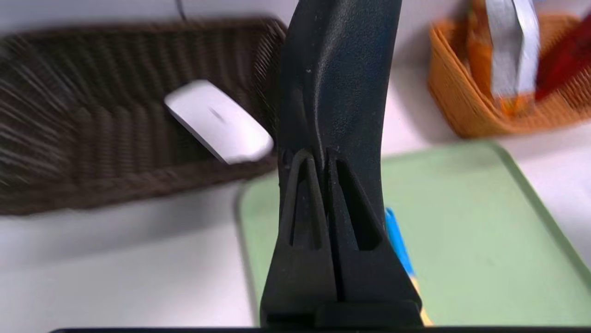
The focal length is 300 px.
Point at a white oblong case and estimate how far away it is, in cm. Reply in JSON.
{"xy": [217, 122], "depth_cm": 33.2}
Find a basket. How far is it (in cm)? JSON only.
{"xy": [93, 116], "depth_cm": 36.1}
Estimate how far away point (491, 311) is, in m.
0.315
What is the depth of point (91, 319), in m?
0.271
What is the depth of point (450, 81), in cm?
40.2
